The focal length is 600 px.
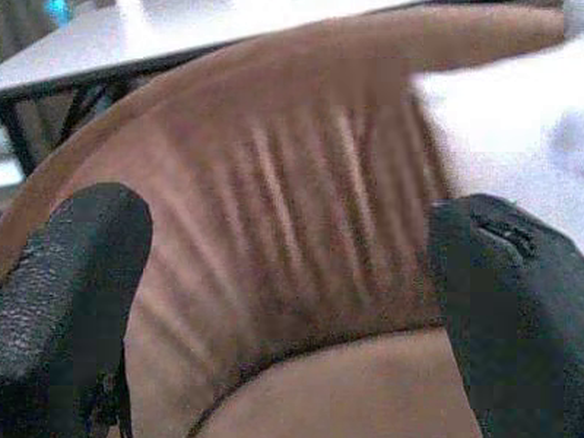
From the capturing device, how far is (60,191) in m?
0.617

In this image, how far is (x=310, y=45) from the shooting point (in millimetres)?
729

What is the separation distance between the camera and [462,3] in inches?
31.76

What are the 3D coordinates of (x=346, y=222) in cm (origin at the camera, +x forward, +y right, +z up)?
(70.6, 6.4, -0.3)

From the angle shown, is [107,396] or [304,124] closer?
[107,396]

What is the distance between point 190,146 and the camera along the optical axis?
685mm

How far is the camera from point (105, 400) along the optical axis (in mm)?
79

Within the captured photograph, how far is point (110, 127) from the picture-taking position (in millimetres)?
682

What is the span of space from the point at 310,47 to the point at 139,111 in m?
0.224

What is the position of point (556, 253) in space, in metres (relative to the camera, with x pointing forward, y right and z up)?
(0.077, 0.032, -0.004)

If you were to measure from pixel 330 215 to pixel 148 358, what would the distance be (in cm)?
25.9

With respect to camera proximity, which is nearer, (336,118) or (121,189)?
(121,189)

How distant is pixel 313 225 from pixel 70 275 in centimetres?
63.7

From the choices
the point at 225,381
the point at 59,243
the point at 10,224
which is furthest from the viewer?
the point at 225,381

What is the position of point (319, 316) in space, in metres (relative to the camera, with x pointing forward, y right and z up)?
(0.736, 0.032, -0.116)

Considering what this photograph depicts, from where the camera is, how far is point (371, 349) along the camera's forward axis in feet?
2.469

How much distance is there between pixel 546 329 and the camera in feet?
0.231

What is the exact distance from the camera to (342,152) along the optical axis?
700 millimetres

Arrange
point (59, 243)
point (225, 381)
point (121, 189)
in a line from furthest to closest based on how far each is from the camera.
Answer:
point (225, 381)
point (121, 189)
point (59, 243)

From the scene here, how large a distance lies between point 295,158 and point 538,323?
0.633 meters

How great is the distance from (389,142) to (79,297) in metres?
0.651

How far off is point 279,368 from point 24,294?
27.81 inches
